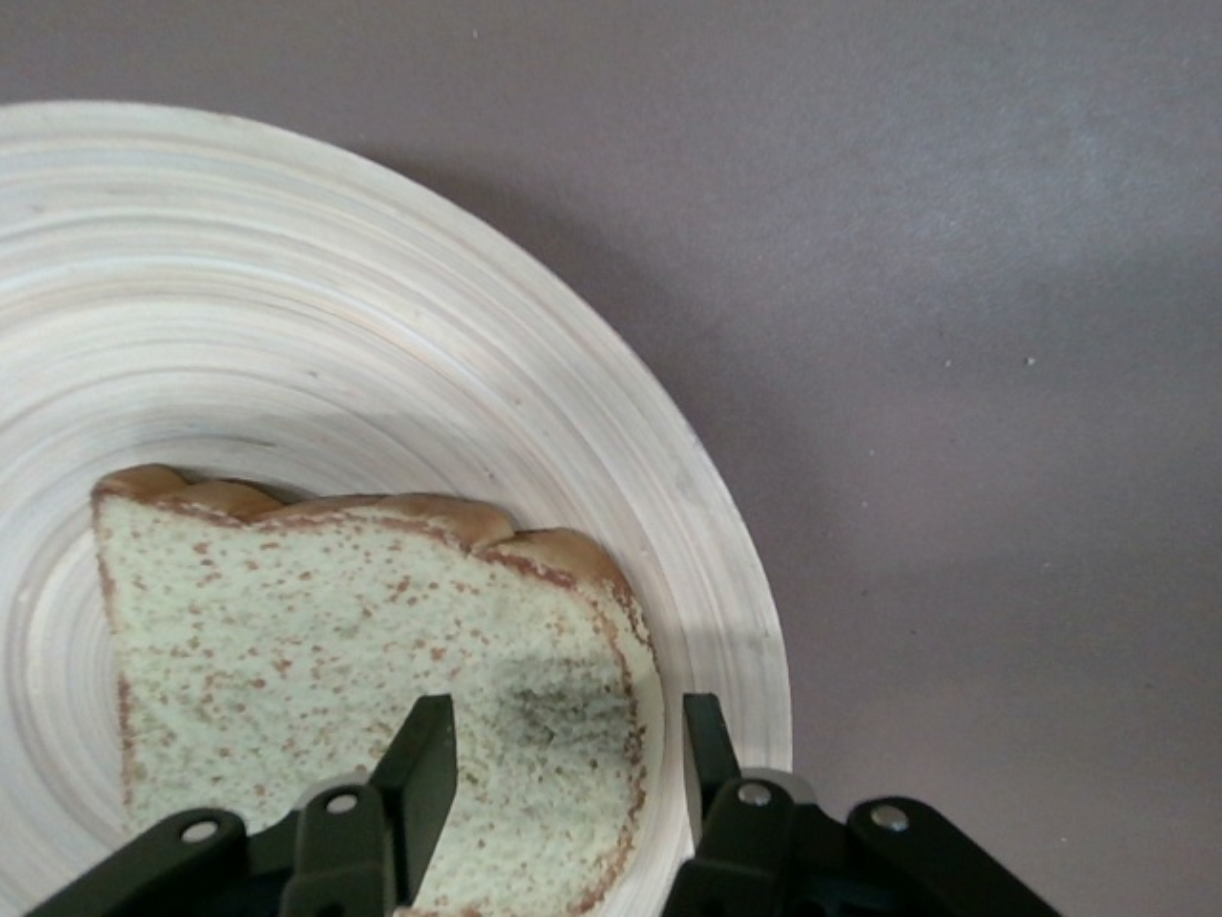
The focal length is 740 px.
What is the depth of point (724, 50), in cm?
18.4
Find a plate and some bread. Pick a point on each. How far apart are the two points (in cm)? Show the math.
Plate: at (239, 300), depth ≈ 16.9 cm
Bread: at (281, 631), depth ≈ 17.7 cm
Offset across the image ≈ 7.8 cm
Depth offset = 17.7 − 16.9 = 0.8 cm
Straight-line distance = √(offset across the image² + depth offset²) = √(7.8² + 0.8²) = 7.8 cm
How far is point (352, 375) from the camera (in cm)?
17.9
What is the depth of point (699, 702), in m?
0.15
